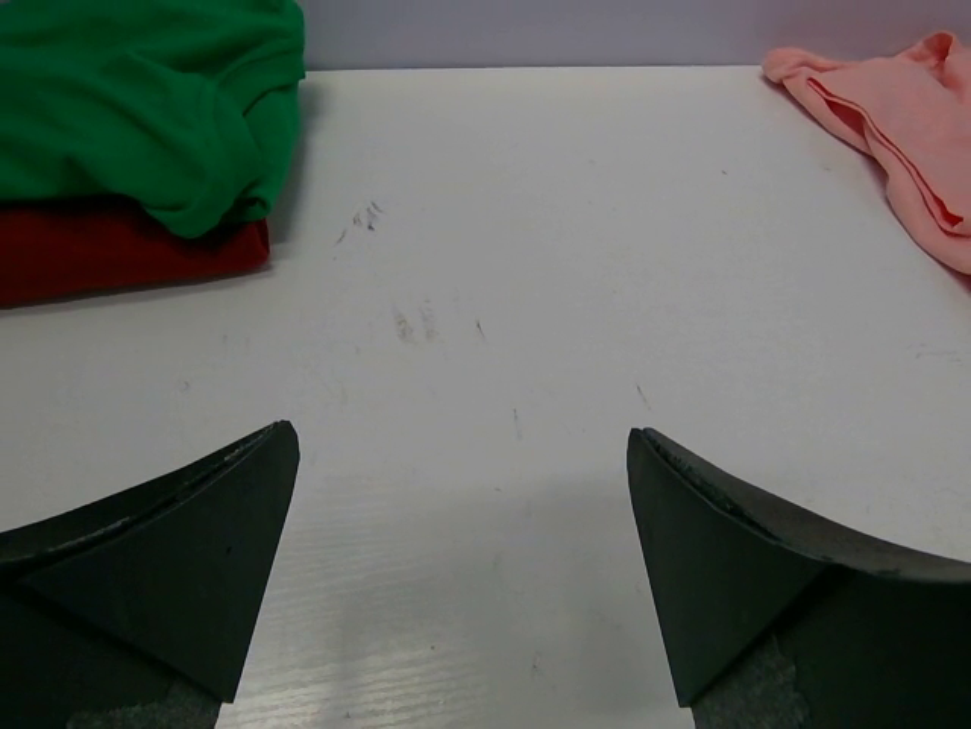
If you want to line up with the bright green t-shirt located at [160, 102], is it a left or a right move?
It's left for the bright green t-shirt.

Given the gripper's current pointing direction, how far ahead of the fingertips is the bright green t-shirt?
0.199 m from the fingertips.

